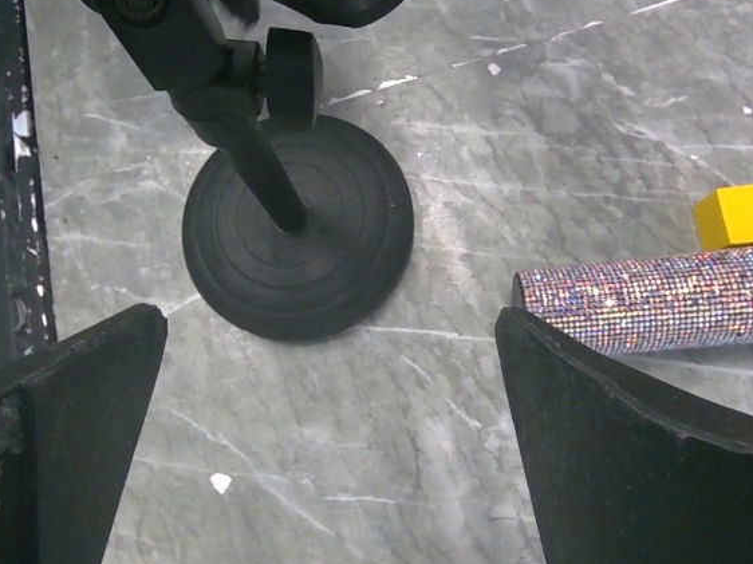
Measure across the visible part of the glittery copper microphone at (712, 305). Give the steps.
True size: about 3.7 cm
Edges: (708, 252), (715, 345)
Size in pixels = sqrt((715 - 708)^2 + (345 - 252)^2) = 93 px
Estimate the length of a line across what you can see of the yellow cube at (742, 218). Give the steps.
True size: about 2.5 cm
Edges: (739, 187), (746, 244)
Size in pixels = sqrt((746 - 739)^2 + (244 - 187)^2) = 57 px
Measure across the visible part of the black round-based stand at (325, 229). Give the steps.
True size: about 11.4 cm
Edges: (182, 229), (413, 229)
Size in pixels = 413 - 182 = 231 px
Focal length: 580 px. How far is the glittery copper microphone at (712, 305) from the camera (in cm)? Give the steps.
Distance = focal length * true size / size in pixels = 580 * 3.7 / 93 = 23.1 cm
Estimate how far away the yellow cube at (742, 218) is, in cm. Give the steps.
Distance = focal length * true size / size in pixels = 580 * 2.5 / 57 = 25.4 cm
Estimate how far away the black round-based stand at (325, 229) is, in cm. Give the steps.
Distance = focal length * true size / size in pixels = 580 * 11.4 / 231 = 28.6 cm
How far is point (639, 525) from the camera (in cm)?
7.6
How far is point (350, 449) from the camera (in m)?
0.26
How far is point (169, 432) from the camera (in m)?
0.28
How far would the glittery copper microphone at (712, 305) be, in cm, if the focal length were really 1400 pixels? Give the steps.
Distance = focal length * true size / size in pixels = 1400 * 3.7 / 93 = 55.7 cm
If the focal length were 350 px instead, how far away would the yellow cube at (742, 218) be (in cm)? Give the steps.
Distance = focal length * true size / size in pixels = 350 * 2.5 / 57 = 15.4 cm
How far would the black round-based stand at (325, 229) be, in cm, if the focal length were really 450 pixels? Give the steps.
Distance = focal length * true size / size in pixels = 450 * 11.4 / 231 = 22.2 cm
